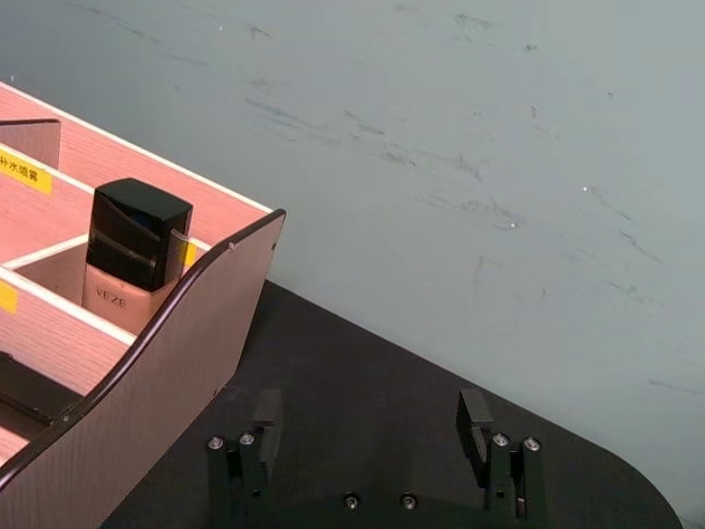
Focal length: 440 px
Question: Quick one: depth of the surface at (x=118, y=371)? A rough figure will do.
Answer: ~7 inches

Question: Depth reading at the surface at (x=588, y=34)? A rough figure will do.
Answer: ~13 inches

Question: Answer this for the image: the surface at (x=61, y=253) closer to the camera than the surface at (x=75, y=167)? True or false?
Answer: true

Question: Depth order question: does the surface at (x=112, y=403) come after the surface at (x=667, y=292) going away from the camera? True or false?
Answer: false

